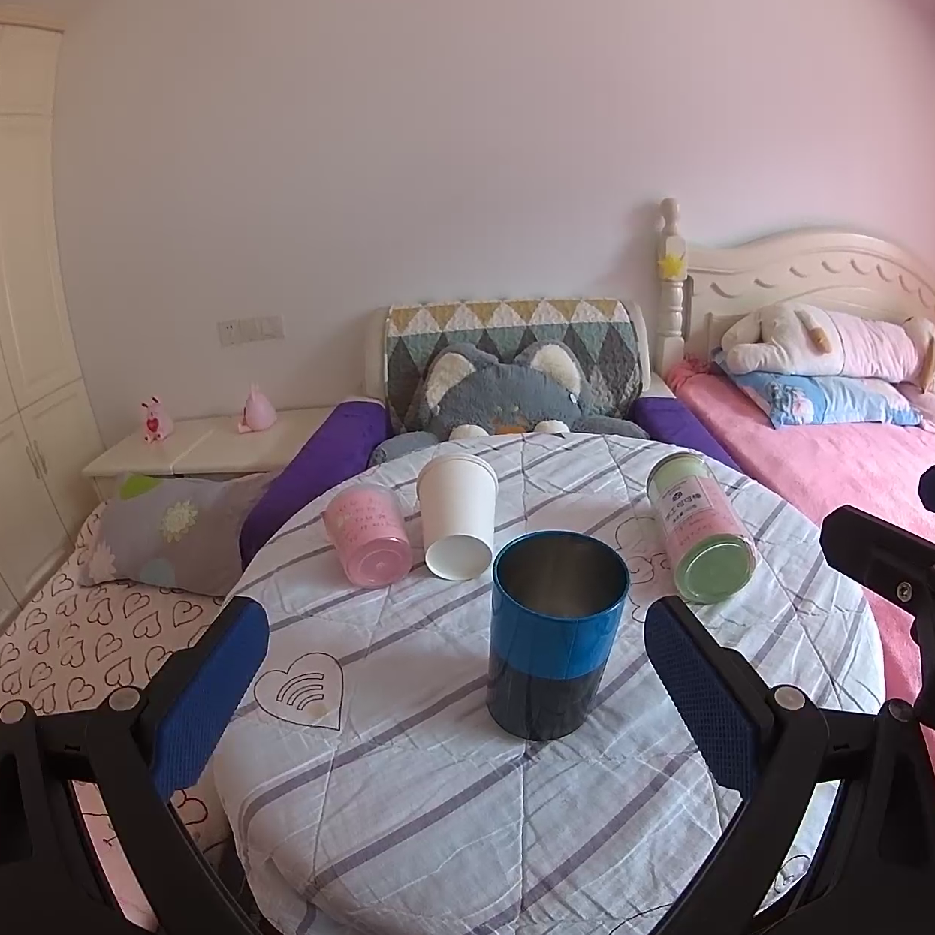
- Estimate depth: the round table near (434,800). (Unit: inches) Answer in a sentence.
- From where the picture was taken, the round table near (434,800) is about 7.8 in away.
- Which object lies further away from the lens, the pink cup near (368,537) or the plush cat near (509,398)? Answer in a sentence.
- In terms of distance to the camera, between the pink cup near (368,537) and the plush cat near (509,398) the larger belongs to the plush cat.
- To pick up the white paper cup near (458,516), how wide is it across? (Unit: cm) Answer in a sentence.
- The white paper cup near (458,516) has a width of 5.9 cm.
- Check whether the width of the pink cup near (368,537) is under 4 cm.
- No.
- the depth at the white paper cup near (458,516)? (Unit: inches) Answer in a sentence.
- In this image, the depth of the white paper cup near (458,516) is roughly 14.0 in.
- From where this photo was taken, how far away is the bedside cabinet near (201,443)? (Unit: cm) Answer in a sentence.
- The camera sees the bedside cabinet near (201,443) at a depth of 130.7 cm.
